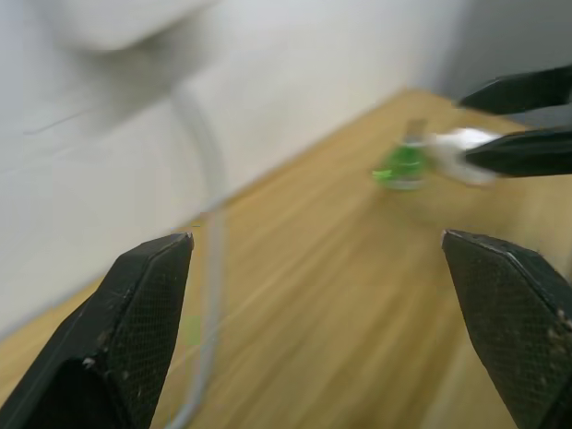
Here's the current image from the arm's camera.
The distance from the camera to the surface at (563, 298) comes out to 6.4 cm.
A string stretched from the surface at (78, 350) to the surface at (293, 156) would measure 43.3 cm.
The straight-line distance between the surface at (533, 321) and the surface at (563, 298) is 0.6 cm.
Relative to the camera, the surface at (533, 321) sits at a depth of 6.6 cm.
Checking the surface at (78, 350) against the surface at (293, 156), the farther from the camera turns out to be the surface at (293, 156).
The range from the camera to the surface at (513, 397) is 7.2 cm.
The surface at (151, 374) and the surface at (399, 347) differ in depth, and the closer of them is the surface at (151, 374).
